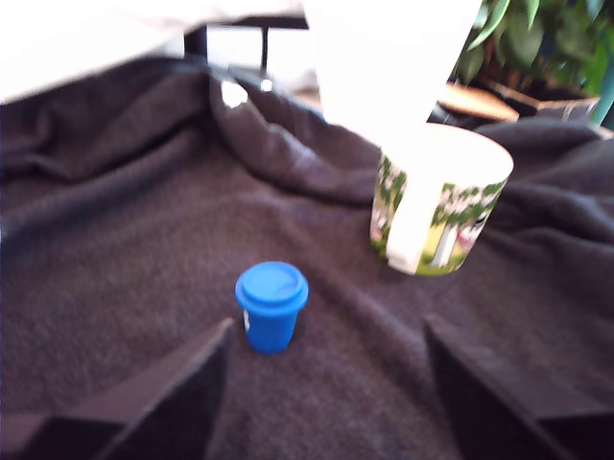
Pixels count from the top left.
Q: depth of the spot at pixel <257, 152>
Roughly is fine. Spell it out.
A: Thirty-seven centimetres
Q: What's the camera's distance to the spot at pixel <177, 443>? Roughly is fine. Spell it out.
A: Nine centimetres
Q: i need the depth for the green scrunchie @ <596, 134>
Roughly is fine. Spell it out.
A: Green scrunchie not found
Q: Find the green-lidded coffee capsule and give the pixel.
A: Not in the image
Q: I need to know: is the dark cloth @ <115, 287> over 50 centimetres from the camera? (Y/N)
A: N
